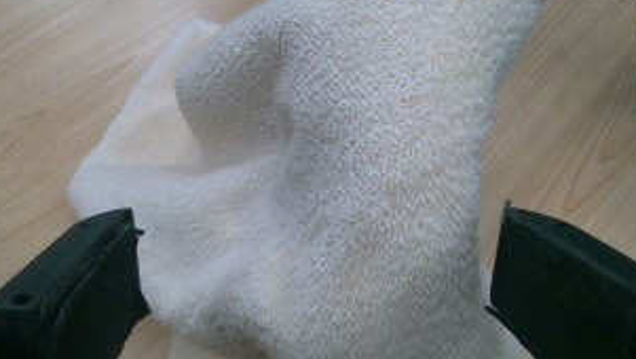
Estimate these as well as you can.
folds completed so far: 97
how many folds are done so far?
97 folds have been completed so far.

How far from the camera would you say the towel at <349, 184> is (cm)? Use a full sentence.
In camera coordinates, the towel at <349, 184> has a depth of 9.4 cm.

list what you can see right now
A whitish towel on a wood-look surface, with two dark gripper fingers at the sides.

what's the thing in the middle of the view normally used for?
drying or wiping things

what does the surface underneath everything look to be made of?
light wood or wood laminate

